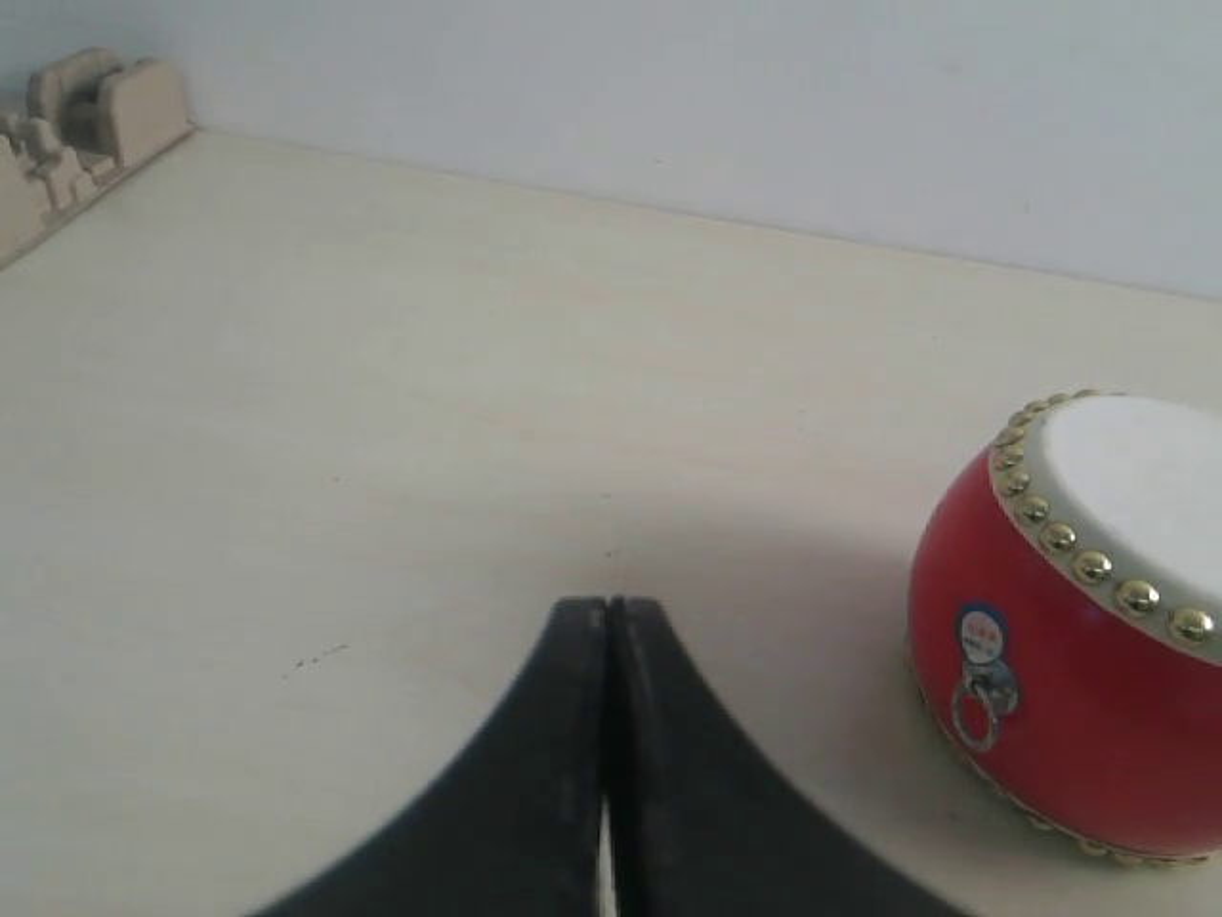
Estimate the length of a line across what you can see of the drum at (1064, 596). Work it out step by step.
Real size ≈ 13.5 cm
Edges: (1064, 396), (1064, 830)
Size in the image = 830 - 396 = 434 px
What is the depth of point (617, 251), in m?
0.62
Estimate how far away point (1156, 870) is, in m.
0.30
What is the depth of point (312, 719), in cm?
30.6
